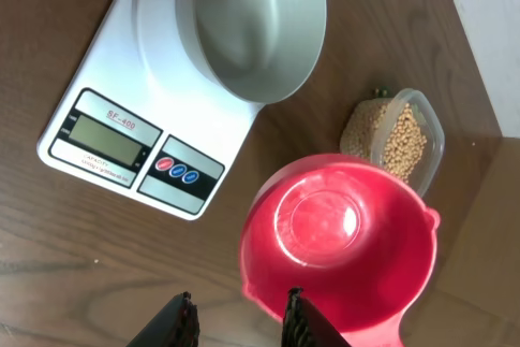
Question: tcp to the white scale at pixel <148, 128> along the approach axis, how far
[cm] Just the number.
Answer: 19.9

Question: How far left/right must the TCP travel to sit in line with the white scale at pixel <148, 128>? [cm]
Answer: 7.4 left

